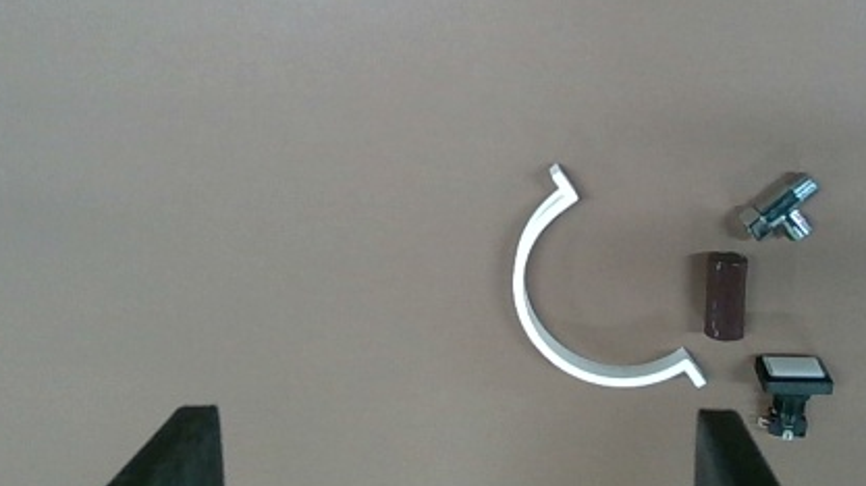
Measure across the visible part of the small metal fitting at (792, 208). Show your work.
True size: about 5.7 cm
Edges: (756, 238), (817, 188)
Size in pixels = sqrt((817 - 756)^2 + (238 - 188)^2) = 79 px
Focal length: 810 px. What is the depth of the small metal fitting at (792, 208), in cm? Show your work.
Depth = focal length * true size / size in pixels = 810 * 5.7 / 79 = 58.4 cm
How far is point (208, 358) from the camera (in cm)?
64.4
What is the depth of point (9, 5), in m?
0.605
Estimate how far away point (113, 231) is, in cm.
63.1
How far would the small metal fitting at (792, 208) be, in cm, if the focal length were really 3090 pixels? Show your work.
Depth = focal length * true size / size in pixels = 3090 * 5.7 / 79 = 222.9 cm
